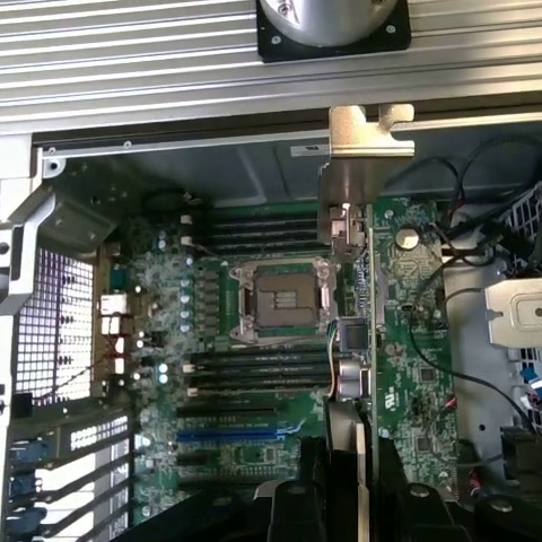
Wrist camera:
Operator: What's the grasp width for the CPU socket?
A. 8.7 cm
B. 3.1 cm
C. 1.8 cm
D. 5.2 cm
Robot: A
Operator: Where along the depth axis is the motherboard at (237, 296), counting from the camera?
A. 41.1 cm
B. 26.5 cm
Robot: A
